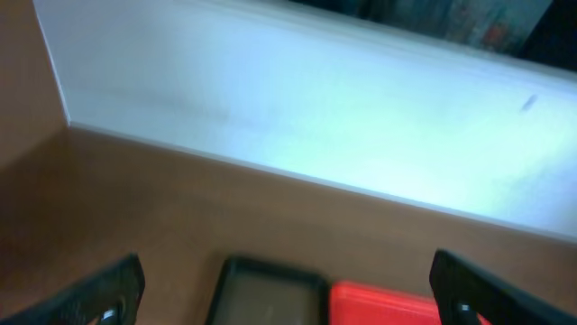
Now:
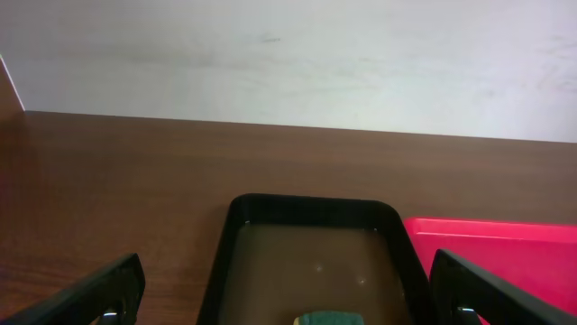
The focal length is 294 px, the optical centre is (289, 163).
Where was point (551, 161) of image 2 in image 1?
[468, 241]
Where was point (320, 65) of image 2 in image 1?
[311, 136]
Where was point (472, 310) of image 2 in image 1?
on the gripper
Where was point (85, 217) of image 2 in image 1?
[124, 248]
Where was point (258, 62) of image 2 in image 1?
[262, 125]
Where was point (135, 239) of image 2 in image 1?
[158, 272]
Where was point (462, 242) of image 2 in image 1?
[370, 306]
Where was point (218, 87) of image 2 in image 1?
[228, 135]
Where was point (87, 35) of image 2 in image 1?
[129, 79]
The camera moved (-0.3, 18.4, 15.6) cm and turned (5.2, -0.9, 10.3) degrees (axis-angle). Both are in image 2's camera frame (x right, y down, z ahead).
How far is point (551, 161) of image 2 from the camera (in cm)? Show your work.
In image 1: (468, 241)
Lens distortion: small
Without the rotation = (468, 241) rotated by (-5.2, 0.9, -10.3) degrees = (493, 236)
Disparity in y = 236 − 161 = 75 px
Pixels from centre = 236 − 163 = 73 px
Depth = (focal length × move down − pixels from centre × move ahead) ÷ disparity = (294 × 18.4 − 73 × 15.6) ÷ 75 = (5409.6 − 1138.8) ÷ 75 = 4270.8 ÷ 75 = 56.9 cm
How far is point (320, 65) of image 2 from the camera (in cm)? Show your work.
In image 1: (311, 136)
Lens distortion: small
Without the rotation = (311, 136) rotated by (-5.2, 0.9, -10.3) degrees = (313, 159)
Disparity in y = 159 − 65 = 94 px
Pixels from centre = 159 − 163 = -4 px
Depth = (focal length × move down − pixels from centre × move ahead) ÷ disparity = (294 × 18.4 − (-4) × 15.6) ÷ 94 = (5409.6 − (-62.4)) ÷ 94 = 5472 ÷ 94 = 58.2 cm
